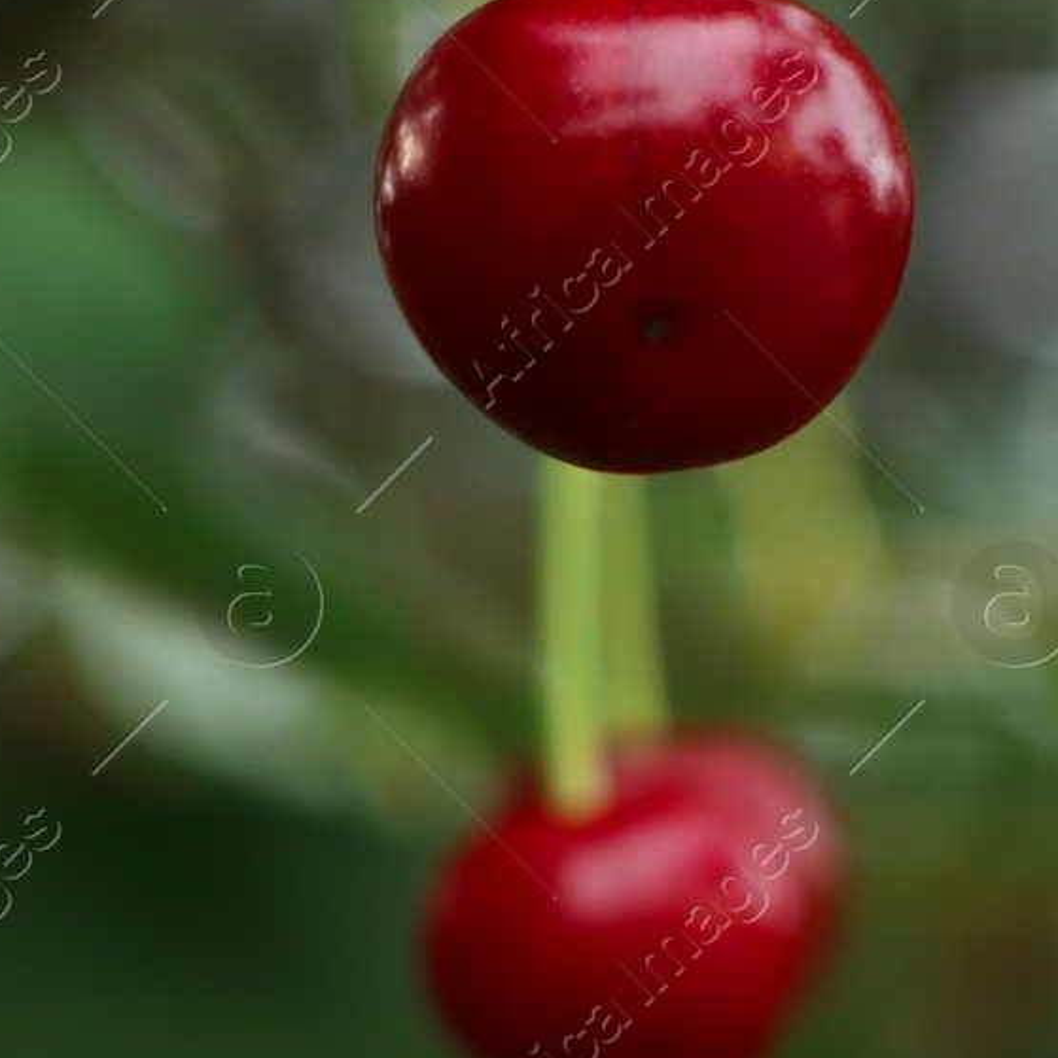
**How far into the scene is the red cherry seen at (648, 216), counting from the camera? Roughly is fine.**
15 cm, roughly.

